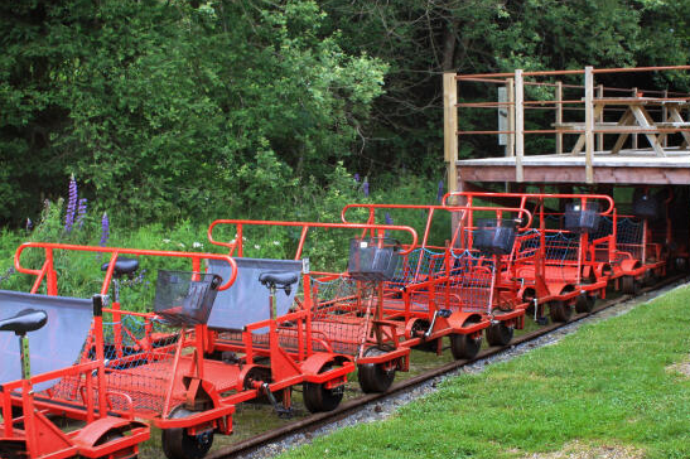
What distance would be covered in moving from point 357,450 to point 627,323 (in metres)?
4.60

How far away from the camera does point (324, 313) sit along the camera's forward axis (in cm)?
890

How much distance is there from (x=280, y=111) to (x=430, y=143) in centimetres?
631

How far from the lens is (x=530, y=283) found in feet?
36.5

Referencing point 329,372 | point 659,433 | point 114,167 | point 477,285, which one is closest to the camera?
point 659,433

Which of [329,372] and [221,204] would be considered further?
[221,204]

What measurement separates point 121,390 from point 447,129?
9.08 m

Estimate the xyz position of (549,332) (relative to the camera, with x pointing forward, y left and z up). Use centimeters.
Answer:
(1107, -229, -115)

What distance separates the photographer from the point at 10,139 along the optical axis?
1355 centimetres

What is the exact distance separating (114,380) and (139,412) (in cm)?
63

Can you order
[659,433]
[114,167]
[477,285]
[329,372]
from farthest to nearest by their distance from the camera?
1. [114,167]
2. [477,285]
3. [329,372]
4. [659,433]

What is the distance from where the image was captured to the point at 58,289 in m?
9.95

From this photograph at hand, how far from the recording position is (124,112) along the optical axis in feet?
43.3

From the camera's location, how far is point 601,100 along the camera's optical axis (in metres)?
14.0

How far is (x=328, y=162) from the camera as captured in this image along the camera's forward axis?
57.2 ft

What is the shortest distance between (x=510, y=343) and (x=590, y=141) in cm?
456

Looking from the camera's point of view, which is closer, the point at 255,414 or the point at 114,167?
the point at 255,414

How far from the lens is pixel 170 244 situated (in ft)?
38.0

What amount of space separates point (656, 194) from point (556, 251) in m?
2.16

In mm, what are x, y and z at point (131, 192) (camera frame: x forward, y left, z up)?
(13080, 2777, 485)

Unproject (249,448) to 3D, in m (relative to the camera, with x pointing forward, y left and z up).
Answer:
(6.92, 0.66, -1.52)

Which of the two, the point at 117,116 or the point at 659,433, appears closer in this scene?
the point at 659,433

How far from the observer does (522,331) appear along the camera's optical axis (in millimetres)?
11082
